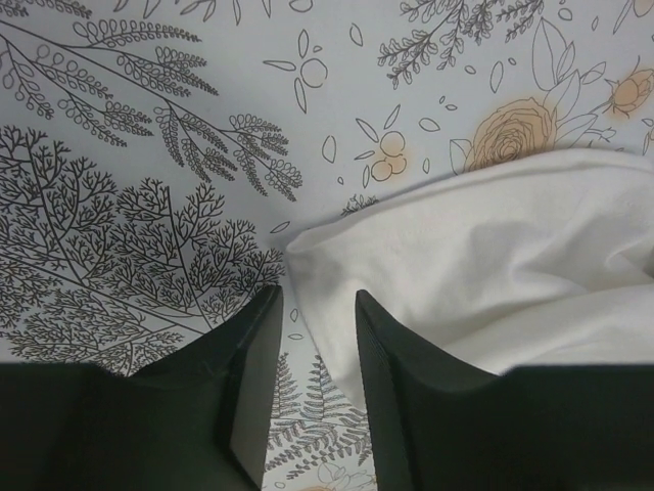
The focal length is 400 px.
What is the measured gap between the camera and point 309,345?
0.176m

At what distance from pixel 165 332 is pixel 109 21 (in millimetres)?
102

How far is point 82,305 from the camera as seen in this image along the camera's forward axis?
0.438ft

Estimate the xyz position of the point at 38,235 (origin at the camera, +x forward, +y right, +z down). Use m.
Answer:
(0.117, -0.083, -0.004)

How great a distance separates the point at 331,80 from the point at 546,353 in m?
0.140

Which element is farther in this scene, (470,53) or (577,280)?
(577,280)

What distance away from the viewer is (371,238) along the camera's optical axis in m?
0.151

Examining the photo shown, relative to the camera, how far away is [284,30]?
0.109 metres

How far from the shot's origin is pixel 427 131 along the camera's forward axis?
0.454 feet

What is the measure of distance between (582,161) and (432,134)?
7.1 cm

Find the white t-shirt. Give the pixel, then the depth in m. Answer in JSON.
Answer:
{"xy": [491, 267], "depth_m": 0.167}

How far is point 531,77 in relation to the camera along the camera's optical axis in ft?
0.458

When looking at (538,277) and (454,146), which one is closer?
(454,146)

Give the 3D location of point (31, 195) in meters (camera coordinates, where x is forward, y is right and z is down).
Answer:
(0.111, -0.081, -0.015)

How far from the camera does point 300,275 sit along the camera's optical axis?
0.505 feet

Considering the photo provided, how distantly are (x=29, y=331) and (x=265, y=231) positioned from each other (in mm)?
86

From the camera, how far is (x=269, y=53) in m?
0.111

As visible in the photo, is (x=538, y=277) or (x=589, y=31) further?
(x=538, y=277)
